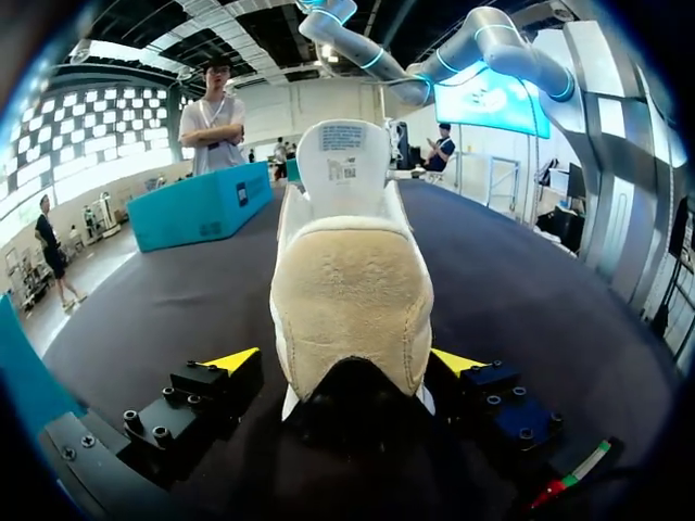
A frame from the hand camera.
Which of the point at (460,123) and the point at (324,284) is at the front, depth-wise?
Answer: The point at (324,284).
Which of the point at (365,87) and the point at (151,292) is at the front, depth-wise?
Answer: The point at (151,292).
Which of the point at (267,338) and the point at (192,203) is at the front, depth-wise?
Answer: The point at (267,338).
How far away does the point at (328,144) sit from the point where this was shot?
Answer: 15.1 centimetres.
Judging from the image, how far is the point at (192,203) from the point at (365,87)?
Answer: 733.3 centimetres.
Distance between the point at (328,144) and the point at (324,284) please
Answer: 12.1 centimetres.
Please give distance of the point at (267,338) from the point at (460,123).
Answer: 203.8 centimetres.
